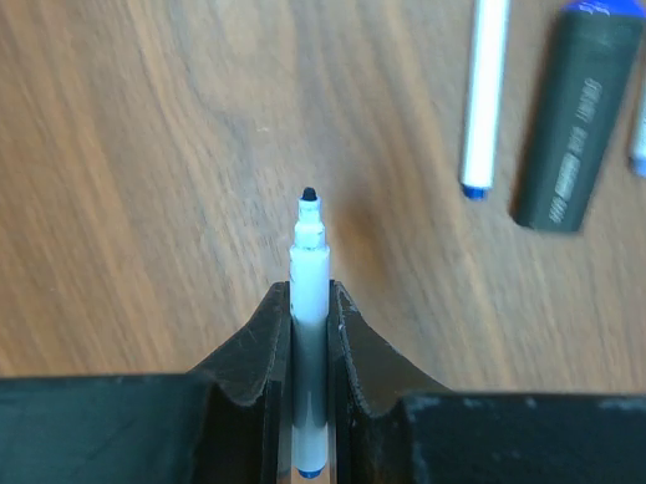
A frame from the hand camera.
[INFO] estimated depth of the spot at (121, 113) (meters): 0.196
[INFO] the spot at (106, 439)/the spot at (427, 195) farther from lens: spot at (427, 195)
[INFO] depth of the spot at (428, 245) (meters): 0.194
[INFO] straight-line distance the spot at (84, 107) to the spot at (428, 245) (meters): 0.151
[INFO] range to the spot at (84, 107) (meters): 0.197
